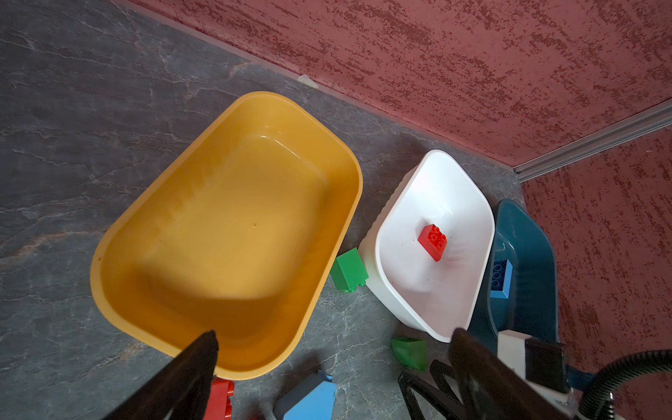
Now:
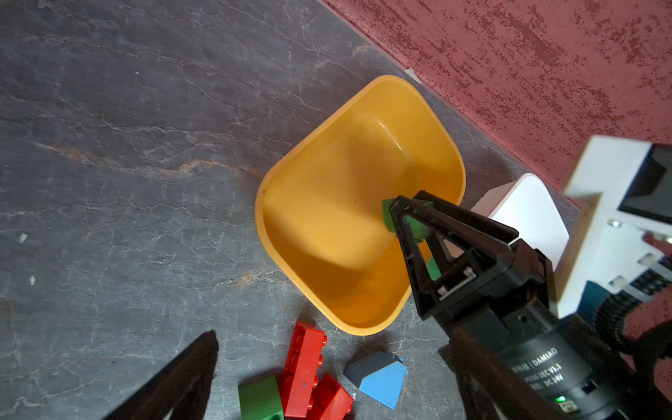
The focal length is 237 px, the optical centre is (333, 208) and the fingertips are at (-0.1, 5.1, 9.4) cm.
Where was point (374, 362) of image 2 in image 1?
[300, 390]
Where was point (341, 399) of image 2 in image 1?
out of view
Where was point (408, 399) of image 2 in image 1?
[355, 412]
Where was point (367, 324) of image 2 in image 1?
[271, 358]
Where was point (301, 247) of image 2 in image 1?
[194, 294]
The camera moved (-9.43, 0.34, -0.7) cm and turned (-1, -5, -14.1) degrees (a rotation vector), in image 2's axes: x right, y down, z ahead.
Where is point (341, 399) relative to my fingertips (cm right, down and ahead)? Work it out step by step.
Match in image 1: out of view, so can't triangulate
Estimated depth ≈ 21.5 cm
Right of the camera ≈ 0.7 cm
Down from the camera ≈ 16.3 cm
From the fingertips = (right, down, depth) - fingertips = (0.7, 16.3, 21.5) - (-0.1, 5.1, 9.4) = (0.8, 11.2, 12.1) cm
Is that point where the fingertips would close? no
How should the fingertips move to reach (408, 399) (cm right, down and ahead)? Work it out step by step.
Match in image 1: (355, 412)
Lens distortion: small
Without the rotation = (355, 412) rotated by (1, 5, 14.1) degrees = (326, 407)
Shift in x = 326 - 408 = -82 px
Pixels from centre = 326 - 333 = -7 px
Depth = (focal length * move right - pixels from centre * move ahead) / shift = (237 * (-9.43) - (-7) * (-0.7)) / (-82) = (-2234.91 - 4.9) / (-82) = -2239.81 / (-82) = 27.3 cm
Right of the camera ≈ 8.7 cm
Down from the camera ≈ 20.8 cm
From the fingertips = (right, down, depth) - fingertips = (8.7, 20.8, 27.3) - (-0.1, 5.1, 9.4) = (8.8, 15.7, 17.9) cm
Is that point where the fingertips would close? no
